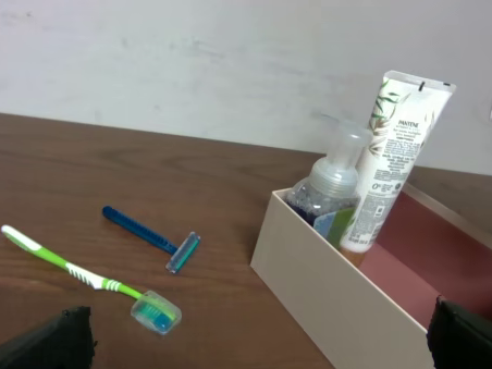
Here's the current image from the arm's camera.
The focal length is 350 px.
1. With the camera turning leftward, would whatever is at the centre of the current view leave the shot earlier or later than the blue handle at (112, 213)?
Earlier
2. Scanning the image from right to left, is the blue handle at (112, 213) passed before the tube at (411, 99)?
No
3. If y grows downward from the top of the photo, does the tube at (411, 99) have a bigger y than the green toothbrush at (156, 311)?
No
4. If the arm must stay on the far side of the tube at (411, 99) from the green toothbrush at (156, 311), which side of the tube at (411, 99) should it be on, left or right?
Right
